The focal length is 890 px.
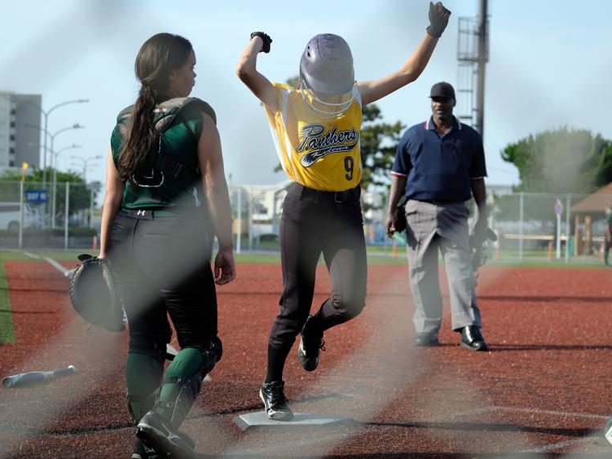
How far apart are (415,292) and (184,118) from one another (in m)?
3.99

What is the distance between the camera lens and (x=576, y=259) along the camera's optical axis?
96.6 feet

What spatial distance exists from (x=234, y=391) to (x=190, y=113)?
1956 mm

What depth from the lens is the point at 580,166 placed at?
219 cm

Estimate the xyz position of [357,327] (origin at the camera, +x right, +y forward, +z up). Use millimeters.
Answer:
(484, 8281, -918)

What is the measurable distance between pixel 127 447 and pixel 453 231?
3.70 m

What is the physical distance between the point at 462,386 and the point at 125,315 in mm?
2281

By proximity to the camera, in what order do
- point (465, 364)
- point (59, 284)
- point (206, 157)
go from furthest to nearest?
point (59, 284) → point (465, 364) → point (206, 157)

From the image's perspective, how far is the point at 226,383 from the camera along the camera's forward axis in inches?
196

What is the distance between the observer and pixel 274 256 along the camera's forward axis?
26767 millimetres

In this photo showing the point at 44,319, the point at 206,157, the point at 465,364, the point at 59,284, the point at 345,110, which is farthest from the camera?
the point at 59,284

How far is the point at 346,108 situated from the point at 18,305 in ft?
21.3

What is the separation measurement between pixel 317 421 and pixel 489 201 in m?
33.4

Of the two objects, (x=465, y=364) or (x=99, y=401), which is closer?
(x=99, y=401)

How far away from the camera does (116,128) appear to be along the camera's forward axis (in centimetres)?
339

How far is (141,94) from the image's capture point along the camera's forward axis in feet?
10.8

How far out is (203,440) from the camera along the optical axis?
11.9 feet

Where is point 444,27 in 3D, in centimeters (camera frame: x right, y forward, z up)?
(56, 360, 82)

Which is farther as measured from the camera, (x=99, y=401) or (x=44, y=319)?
(x=44, y=319)

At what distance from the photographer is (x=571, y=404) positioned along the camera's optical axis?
181 inches

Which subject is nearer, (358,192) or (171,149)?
(171,149)

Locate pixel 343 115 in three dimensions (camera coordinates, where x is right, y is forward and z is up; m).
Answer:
(0.17, 3.94, 0.51)

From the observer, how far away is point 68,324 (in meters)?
7.88
